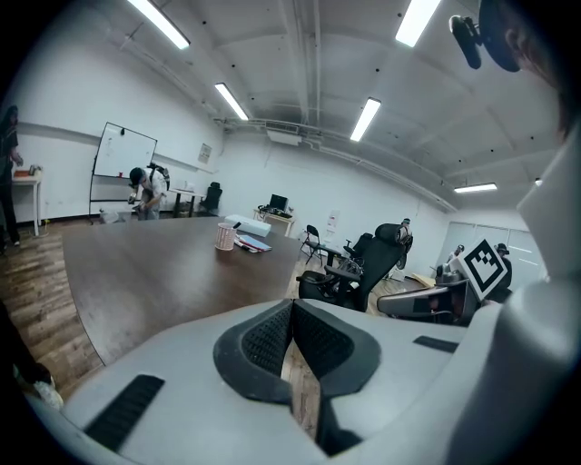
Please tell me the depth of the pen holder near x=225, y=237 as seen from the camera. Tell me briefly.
Approximately 1.8 feet.
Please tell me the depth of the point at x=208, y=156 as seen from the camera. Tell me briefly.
Approximately 12.2 feet.
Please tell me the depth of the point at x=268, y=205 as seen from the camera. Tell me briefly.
Approximately 11.2 feet.
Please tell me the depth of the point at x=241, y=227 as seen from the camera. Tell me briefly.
Approximately 3.2 feet.
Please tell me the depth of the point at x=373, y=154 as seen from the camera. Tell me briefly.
Approximately 10.7 feet.
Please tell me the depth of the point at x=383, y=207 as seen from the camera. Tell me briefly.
Approximately 11.8 feet.
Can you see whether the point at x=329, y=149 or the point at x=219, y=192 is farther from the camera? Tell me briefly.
The point at x=219, y=192, it's more distant.
